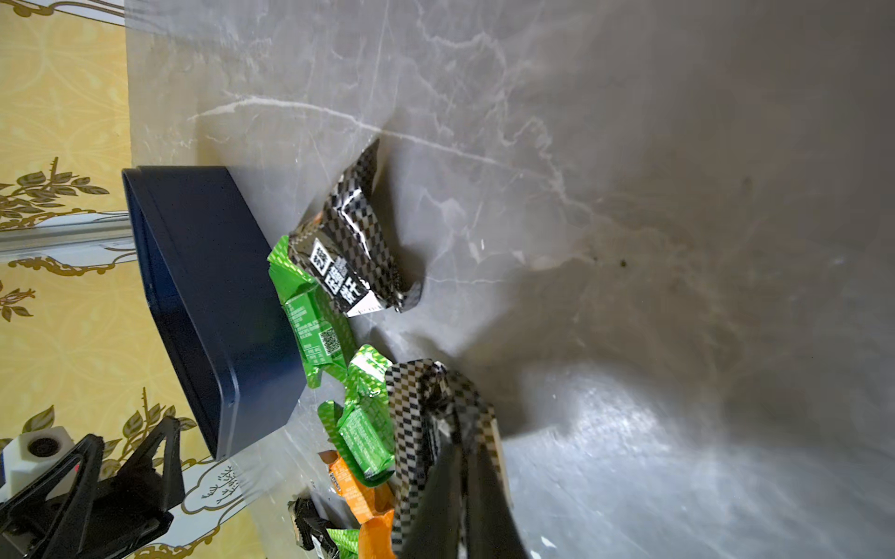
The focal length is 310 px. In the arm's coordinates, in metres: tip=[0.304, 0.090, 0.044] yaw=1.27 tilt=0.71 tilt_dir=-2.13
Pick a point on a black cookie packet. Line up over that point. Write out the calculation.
Black cookie packet: at (337, 245)
Going straight down, the gripper lands at: (520, 394)
Offset right in the image ≈ -0.068 m
Offset up in the image ≈ 0.052 m
Image right, in the arm's axes = (cos(yaw), sin(yaw)) = (cos(1.27), sin(1.27)) = (0.296, 0.955)
Image up, in the arm's axes = (-sin(yaw), cos(yaw)) = (-0.955, 0.296)
Move = offset right × image right + offset up × image up = -0.068 × (0.296, 0.955) + 0.052 × (-0.955, 0.296) = (-0.070, -0.050) m
Target = tip + move = (0.304, 0.090) + (-0.070, -0.050) = (0.234, 0.040) m
Length of the move = √((-0.070)² + (-0.050)²) = 0.086 m
Lined up before the move (within 0.02 m)? 0.086 ≥ 0.02, so no
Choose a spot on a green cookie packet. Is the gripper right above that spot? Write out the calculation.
Green cookie packet: at (359, 424)
Going straight down, the gripper lands at: (520, 394)
Offset right in the image ≈ -0.091 m
Offset up in the image ≈ -0.051 m
Image right, in the arm's axes = (cos(yaw), sin(yaw)) = (cos(1.27), sin(1.27)) = (0.296, 0.955)
Image up, in the arm's axes = (-sin(yaw), cos(yaw)) = (-0.955, 0.296)
Move = offset right × image right + offset up × image up = -0.091 × (0.296, 0.955) + (-0.051) × (-0.955, 0.296) = (0.022, -0.102) m
Target = tip + move = (0.304, 0.090) + (0.022, -0.102) = (0.326, -0.012) m
Length of the move = √(0.022² + (-0.102)²) = 0.104 m
Lined up (within 0.02 m)? 0.104 ≥ 0.02, so no
